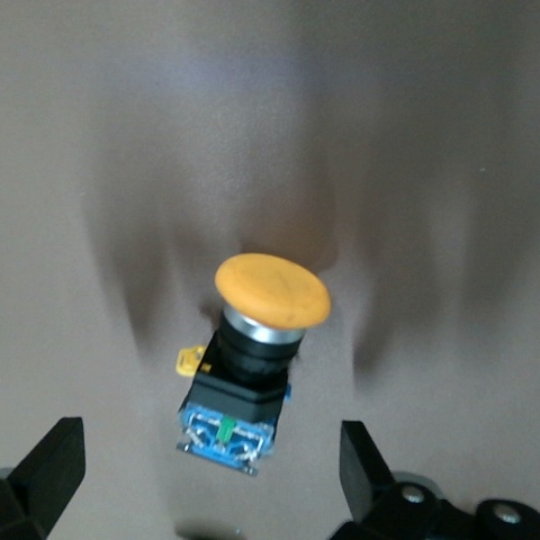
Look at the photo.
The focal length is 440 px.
distance camera the yellow button at (x=270, y=289)
(Unit: centimetres)

Roughly 13.6 cm from the viewpoint.

Give me the side offset to the yellow button at (x=270, y=289), measured from the fingertips. (Unit: centimetres)

Best guess: 1.9 cm to the right.

